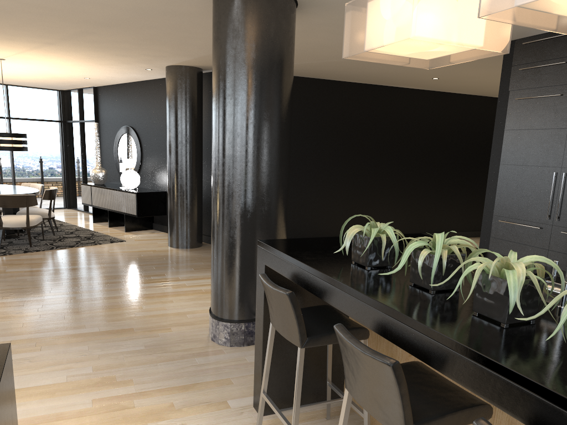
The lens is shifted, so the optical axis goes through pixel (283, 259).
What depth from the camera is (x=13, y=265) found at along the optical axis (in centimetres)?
631

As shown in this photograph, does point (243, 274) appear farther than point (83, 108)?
No

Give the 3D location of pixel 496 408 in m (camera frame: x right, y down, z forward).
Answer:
(0.88, 0.62, 2.02)

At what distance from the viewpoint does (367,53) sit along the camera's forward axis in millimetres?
2496

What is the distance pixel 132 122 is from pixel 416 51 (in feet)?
26.5

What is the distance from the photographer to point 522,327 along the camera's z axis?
153 cm

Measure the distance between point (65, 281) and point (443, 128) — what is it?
276 inches

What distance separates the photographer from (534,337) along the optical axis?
1449 millimetres

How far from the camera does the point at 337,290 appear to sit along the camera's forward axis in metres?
2.01

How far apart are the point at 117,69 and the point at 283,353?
21.6 ft

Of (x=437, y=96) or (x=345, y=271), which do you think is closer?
(x=345, y=271)

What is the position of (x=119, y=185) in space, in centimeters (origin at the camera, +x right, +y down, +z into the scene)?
(-333, -150, 990)

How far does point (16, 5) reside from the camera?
431 centimetres

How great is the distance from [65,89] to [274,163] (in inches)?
368

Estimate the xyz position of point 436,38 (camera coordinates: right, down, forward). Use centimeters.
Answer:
(63, -91, 201)

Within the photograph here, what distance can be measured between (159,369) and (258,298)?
45.4 inches

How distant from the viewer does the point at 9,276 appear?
228 inches

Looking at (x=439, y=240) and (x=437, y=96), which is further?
(x=437, y=96)

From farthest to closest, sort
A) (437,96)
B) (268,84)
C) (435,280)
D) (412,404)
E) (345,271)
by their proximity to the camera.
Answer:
(437,96) > (268,84) > (345,271) > (435,280) > (412,404)

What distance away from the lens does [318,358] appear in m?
3.04

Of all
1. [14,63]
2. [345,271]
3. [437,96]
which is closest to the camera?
[345,271]

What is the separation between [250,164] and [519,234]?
2895mm

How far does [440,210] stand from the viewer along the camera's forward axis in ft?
31.0
